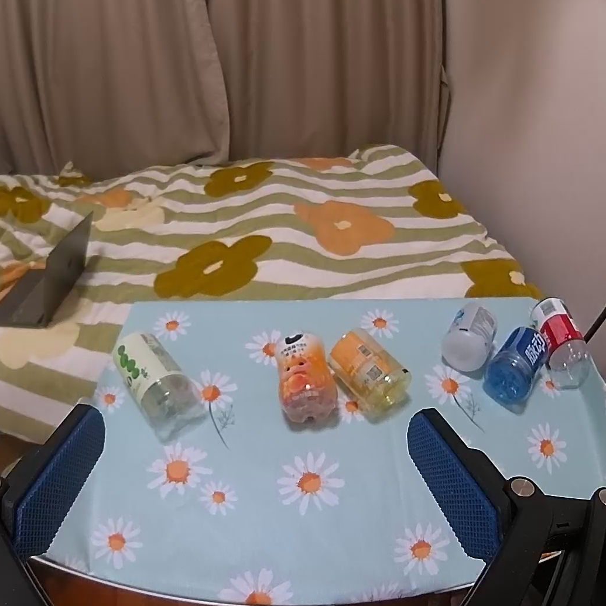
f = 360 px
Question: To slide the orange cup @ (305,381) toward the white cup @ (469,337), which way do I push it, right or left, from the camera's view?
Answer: right

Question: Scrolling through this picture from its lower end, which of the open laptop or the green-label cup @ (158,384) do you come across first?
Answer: the green-label cup

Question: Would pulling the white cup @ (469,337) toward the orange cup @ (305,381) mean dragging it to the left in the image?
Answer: yes

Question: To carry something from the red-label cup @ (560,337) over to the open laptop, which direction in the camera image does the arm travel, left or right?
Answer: left

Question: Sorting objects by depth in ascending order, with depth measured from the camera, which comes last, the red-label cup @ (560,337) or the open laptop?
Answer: the open laptop

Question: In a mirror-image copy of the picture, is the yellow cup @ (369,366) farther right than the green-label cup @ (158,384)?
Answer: no

